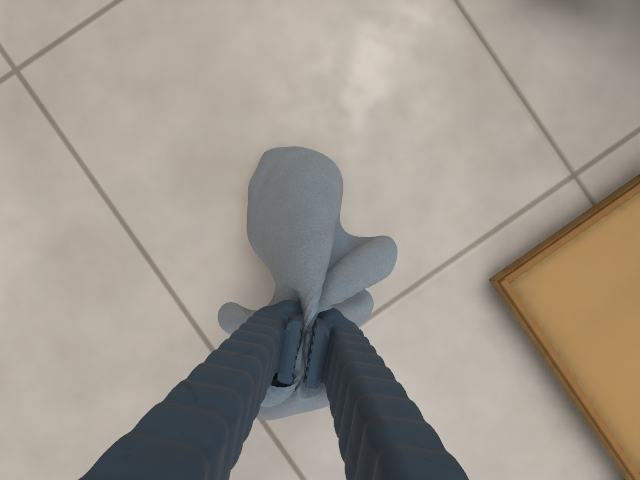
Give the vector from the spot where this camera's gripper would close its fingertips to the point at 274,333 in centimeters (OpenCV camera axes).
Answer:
(-1.4, -1.8, -6.1)

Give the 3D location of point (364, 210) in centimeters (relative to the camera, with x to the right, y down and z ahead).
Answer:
(5.0, -3.3, 50.2)

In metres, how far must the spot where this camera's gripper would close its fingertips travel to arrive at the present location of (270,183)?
0.18

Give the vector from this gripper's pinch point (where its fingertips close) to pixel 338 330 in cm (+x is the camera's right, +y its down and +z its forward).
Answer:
(2.2, -1.2, -2.4)

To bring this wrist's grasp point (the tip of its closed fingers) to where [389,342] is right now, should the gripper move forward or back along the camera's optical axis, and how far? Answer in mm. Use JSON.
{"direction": "forward", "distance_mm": 208}

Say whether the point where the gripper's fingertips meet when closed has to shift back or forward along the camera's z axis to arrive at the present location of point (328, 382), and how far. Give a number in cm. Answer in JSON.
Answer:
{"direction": "back", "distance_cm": 5.8}

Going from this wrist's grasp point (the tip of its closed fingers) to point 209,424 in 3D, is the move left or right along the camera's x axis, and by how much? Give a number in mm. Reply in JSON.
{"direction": "left", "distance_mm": 19}

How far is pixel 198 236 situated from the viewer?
49.8 cm

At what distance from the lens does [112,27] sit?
0.49m

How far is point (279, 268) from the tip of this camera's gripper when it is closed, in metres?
0.06

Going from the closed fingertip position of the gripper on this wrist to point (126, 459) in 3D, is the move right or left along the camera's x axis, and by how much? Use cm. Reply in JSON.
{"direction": "left", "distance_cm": 3.1}

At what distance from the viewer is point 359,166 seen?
1.644 ft

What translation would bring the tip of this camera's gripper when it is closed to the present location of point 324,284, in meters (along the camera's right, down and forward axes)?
(0.013, -0.037, 0.011)

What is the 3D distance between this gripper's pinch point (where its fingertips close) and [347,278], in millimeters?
54

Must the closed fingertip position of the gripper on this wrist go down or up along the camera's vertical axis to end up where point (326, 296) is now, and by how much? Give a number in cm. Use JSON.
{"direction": "up", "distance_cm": 3.0}

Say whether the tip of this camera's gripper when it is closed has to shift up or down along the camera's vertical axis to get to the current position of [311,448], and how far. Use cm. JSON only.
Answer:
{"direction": "down", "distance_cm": 16.8}

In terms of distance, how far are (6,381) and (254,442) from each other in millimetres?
284

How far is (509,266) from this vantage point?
19.48 inches

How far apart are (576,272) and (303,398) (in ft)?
1.19

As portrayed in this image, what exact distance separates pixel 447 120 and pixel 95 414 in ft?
1.69
